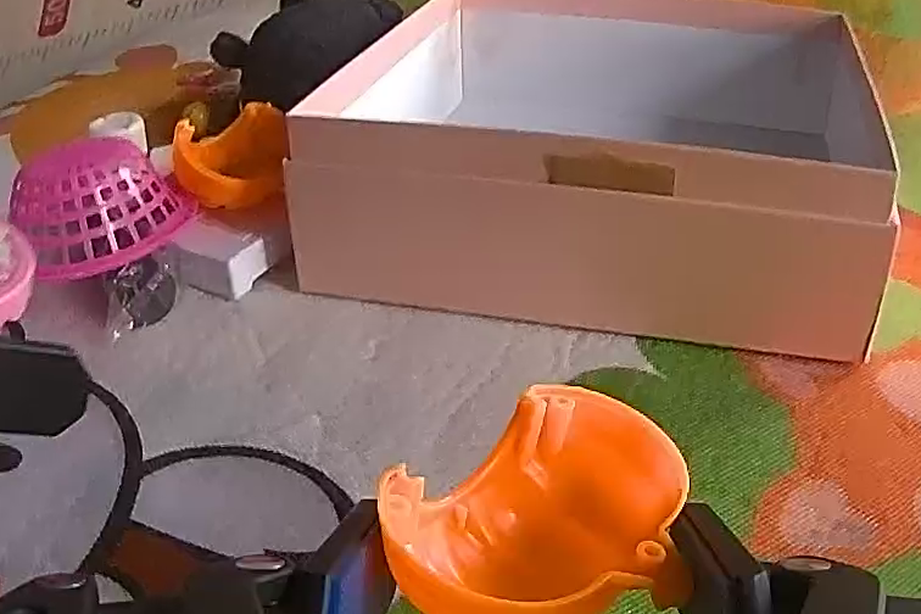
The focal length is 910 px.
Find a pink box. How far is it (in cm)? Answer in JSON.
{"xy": [589, 204], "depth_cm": 27.4}
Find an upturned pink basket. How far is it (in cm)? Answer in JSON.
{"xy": [98, 204], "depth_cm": 27.9}
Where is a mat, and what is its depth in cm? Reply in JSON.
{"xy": [299, 385], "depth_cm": 27.7}
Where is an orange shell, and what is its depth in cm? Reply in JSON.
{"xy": [536, 537], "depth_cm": 14.2}
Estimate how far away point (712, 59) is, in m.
0.43
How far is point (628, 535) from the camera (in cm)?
13.8
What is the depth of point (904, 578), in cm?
21.2
